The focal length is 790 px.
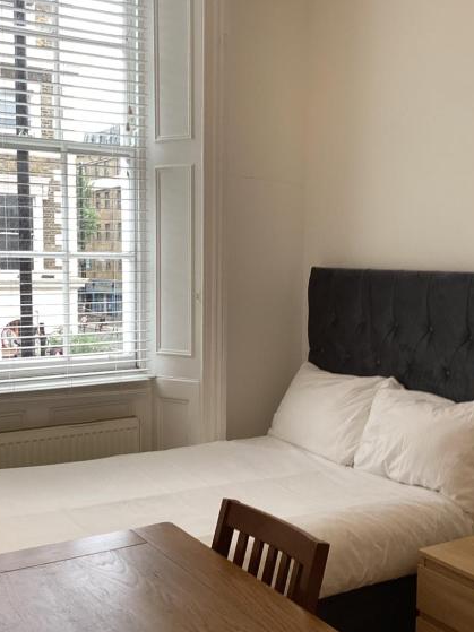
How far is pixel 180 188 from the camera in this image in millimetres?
3710

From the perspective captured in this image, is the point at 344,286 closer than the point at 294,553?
No

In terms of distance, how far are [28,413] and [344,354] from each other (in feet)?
4.79

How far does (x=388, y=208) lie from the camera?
3.53m

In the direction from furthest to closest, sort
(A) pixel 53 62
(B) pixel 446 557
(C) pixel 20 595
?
(A) pixel 53 62 → (B) pixel 446 557 → (C) pixel 20 595

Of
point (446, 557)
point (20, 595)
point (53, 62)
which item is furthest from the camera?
point (53, 62)

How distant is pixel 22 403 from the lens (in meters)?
3.46

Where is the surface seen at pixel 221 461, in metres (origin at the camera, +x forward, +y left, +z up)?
(3.31, 0.07, -0.62)

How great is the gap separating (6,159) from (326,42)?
164 centimetres

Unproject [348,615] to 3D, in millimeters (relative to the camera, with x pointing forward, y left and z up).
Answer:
(2459, -358, -956)

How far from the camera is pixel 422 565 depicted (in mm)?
2461

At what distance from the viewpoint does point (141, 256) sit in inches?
152

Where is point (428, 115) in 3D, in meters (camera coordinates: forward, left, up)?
(3.31, -0.79, 0.83)

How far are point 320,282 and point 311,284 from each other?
7 cm

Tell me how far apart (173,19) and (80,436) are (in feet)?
6.42

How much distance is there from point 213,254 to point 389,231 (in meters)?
0.81

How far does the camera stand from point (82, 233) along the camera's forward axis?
3662 millimetres

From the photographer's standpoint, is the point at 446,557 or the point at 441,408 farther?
the point at 441,408

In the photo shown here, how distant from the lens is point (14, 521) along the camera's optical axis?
253cm

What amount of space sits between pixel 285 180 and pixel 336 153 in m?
0.29

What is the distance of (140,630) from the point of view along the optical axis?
139 centimetres

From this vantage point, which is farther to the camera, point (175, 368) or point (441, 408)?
point (175, 368)

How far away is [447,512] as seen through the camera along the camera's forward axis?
2685 mm
